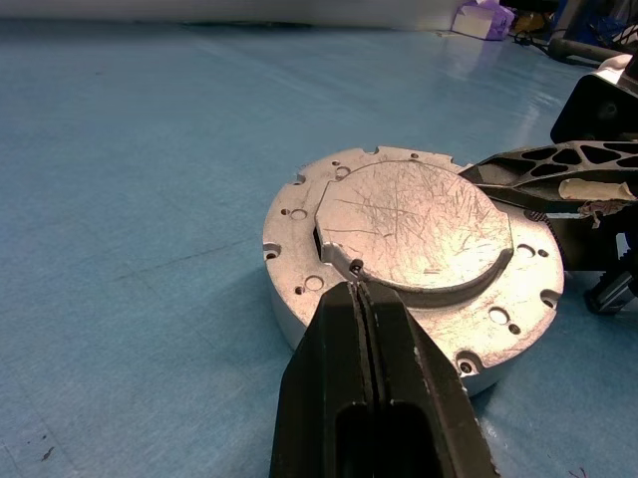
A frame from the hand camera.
camera to the lid located at 414,224 distance pls
a. 123 millimeters
b. 202 millimeters
a
Give the depth of the spot at 50,432 relative to the camera.
a. 70 millimeters
b. 102 millimeters
c. 150 millimeters
b
Depth-wise, which is further back, the spot at 615,191 or the spot at 82,154?
a. the spot at 615,191
b. the spot at 82,154
b
